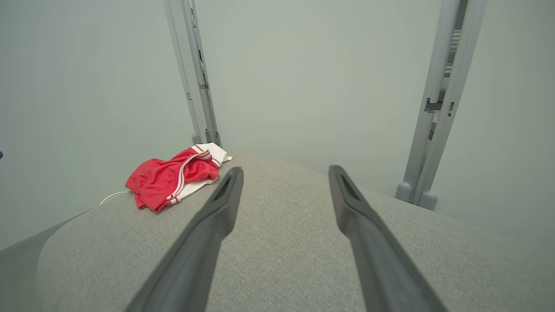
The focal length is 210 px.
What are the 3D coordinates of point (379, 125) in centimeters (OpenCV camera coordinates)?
(30.8, -8.9, 64.6)

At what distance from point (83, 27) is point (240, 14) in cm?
55.9

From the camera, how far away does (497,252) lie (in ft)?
0.93

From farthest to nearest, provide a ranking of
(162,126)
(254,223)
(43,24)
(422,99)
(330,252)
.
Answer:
(162,126) > (43,24) > (422,99) > (254,223) > (330,252)

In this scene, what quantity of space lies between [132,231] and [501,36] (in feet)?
2.63

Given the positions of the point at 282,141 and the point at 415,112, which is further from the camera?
the point at 282,141

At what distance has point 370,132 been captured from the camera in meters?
0.67

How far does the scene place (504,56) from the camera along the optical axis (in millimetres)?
416

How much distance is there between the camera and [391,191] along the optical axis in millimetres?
694

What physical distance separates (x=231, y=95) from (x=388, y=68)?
70.7 cm

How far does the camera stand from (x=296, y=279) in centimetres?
26.2

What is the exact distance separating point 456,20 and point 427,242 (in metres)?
0.49

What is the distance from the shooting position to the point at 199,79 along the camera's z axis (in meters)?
1.11

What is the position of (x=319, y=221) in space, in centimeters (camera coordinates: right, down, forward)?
(6.9, 10.9, 35.0)

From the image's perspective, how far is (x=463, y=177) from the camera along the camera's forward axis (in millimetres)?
541

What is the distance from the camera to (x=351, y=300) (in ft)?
0.77

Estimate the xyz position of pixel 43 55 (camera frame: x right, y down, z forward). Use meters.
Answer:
(-0.773, -0.329, 0.660)

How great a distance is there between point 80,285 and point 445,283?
1.585ft

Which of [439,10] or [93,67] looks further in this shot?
[93,67]

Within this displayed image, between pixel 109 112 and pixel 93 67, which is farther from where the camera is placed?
pixel 109 112

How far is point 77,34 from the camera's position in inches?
27.89

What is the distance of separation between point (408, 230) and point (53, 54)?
1.12 metres

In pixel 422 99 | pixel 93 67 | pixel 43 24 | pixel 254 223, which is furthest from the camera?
pixel 93 67
